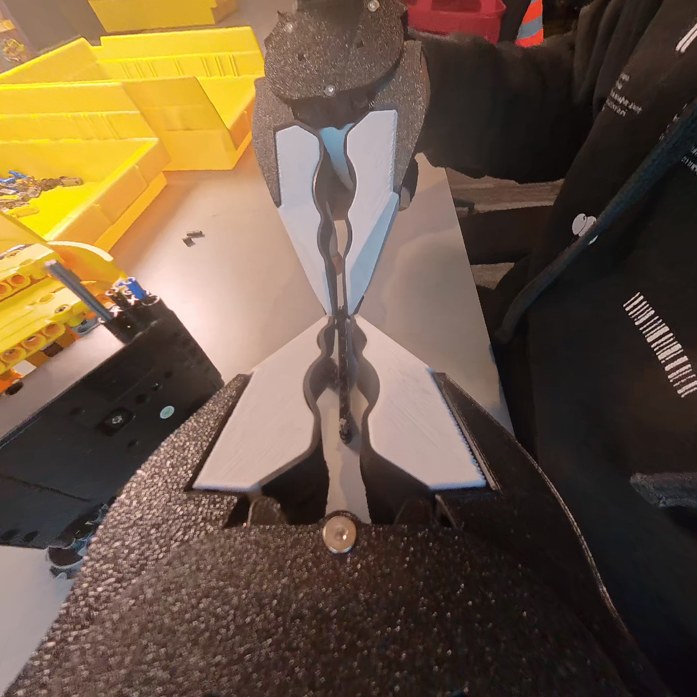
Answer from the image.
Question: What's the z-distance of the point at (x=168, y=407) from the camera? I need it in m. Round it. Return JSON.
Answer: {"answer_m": 0.16}

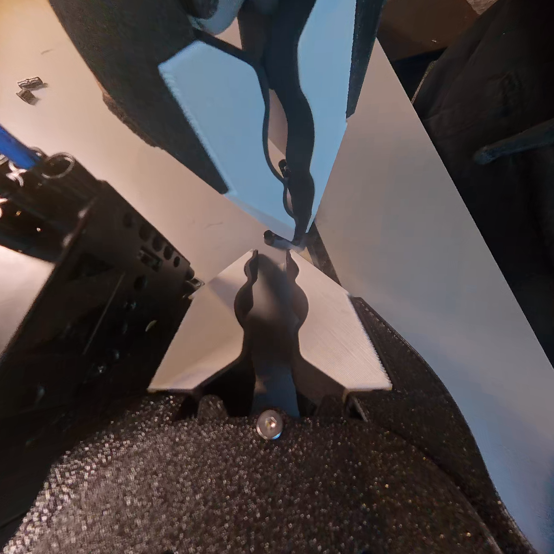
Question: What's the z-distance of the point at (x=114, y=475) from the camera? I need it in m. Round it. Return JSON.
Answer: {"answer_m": 0.04}

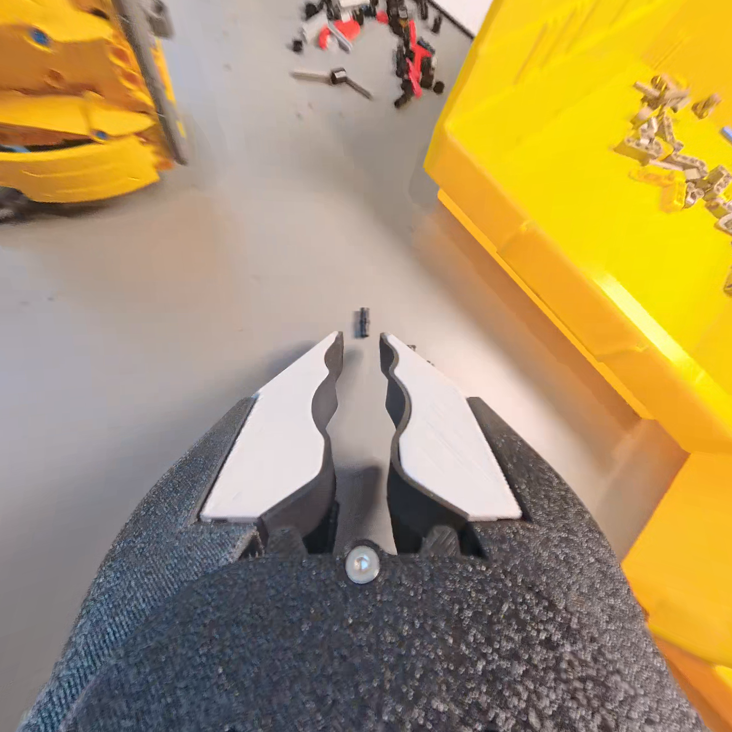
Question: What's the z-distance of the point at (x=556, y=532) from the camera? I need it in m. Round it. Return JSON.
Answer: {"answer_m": 0.06}

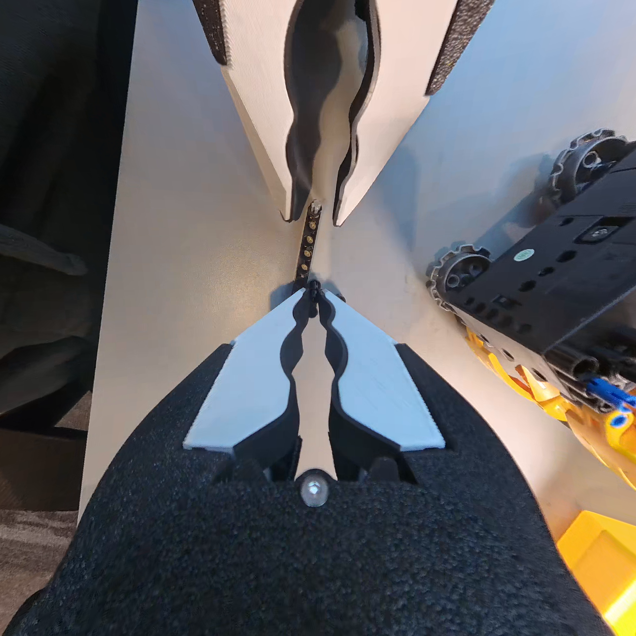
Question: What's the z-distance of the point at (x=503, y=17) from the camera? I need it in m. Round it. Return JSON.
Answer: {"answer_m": 0.14}

